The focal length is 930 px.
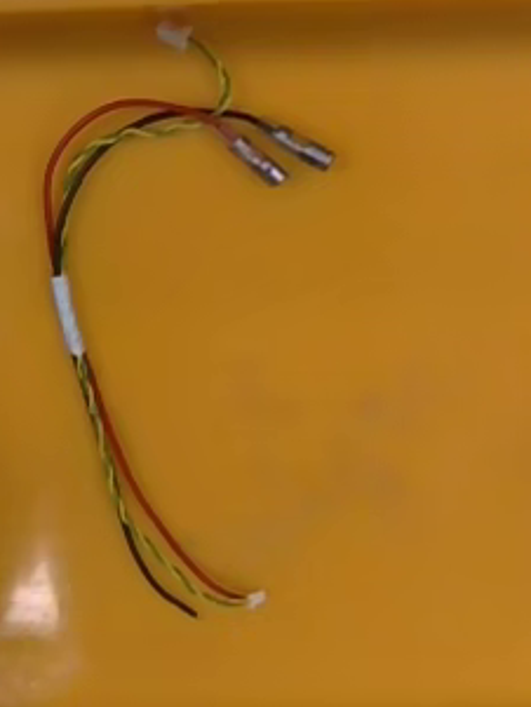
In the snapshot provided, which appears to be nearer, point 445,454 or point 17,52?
point 17,52

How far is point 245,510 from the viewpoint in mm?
290

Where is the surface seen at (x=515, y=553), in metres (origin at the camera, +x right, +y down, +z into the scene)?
(0.080, 0.063, 0.293)

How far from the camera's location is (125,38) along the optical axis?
23.8 centimetres

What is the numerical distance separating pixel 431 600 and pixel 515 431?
0.214 feet

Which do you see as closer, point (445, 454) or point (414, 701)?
point (445, 454)

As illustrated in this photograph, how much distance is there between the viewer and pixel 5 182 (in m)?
0.254

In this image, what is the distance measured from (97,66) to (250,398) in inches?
4.01

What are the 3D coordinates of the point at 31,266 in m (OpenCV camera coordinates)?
(-0.065, -0.024, 0.263)

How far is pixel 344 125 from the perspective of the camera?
0.800ft

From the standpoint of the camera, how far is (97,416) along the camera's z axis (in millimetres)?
279

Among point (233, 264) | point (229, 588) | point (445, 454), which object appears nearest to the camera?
point (233, 264)

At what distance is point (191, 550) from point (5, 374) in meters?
0.080

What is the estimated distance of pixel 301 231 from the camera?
255mm

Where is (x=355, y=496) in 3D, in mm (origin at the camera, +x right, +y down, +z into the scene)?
(28, 44, 287)

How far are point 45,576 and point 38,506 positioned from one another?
0.087 feet

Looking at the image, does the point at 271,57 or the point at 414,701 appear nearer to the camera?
the point at 271,57

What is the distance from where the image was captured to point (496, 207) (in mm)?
251

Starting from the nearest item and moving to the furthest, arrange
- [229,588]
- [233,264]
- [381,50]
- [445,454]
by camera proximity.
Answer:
[381,50] < [233,264] < [445,454] < [229,588]

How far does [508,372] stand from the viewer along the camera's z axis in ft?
0.883

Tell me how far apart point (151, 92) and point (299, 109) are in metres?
0.039

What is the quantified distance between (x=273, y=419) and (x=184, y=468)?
0.032 meters

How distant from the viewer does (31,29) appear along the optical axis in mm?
237
